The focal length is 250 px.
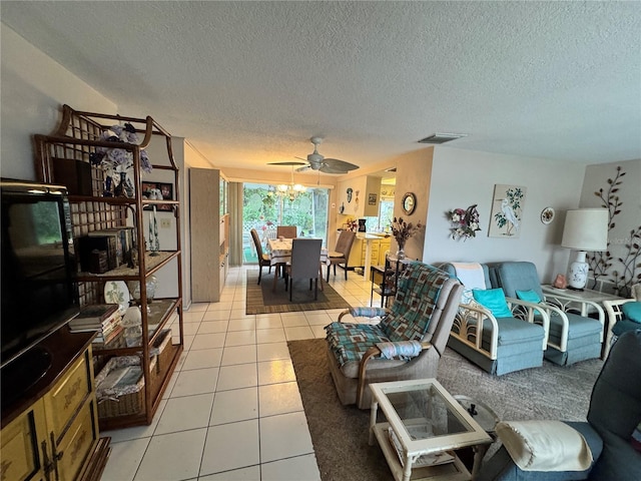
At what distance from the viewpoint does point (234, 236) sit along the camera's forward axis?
20.0 feet

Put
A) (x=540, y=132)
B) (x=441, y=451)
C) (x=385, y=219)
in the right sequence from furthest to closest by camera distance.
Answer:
(x=385, y=219) > (x=540, y=132) > (x=441, y=451)

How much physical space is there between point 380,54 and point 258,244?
368cm

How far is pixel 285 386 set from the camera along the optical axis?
205cm

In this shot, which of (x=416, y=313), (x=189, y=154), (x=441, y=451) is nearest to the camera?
(x=441, y=451)

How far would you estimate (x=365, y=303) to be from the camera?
12.9ft

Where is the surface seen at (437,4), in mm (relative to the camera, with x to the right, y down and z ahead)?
(453, -916, 968)

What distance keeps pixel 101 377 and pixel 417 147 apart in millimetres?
3752

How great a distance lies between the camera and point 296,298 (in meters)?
4.04

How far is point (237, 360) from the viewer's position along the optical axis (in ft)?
7.75

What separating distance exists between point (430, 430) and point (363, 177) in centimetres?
442

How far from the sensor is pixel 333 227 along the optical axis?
21.9 ft

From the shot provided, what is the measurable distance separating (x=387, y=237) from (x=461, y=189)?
7.23 ft

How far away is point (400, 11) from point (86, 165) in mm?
1818

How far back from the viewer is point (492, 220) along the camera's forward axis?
3.35m

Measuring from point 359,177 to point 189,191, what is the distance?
330 centimetres

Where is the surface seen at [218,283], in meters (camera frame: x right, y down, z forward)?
(-1.53, 0.64, 3.74)

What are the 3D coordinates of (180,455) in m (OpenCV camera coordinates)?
(-0.81, 1.25, 1.45)

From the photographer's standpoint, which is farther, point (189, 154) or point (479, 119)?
point (189, 154)

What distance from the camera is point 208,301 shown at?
3.73 metres

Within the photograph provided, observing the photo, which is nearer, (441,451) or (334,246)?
(441,451)

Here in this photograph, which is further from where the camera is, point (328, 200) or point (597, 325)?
point (328, 200)

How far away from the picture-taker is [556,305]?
3.10 meters
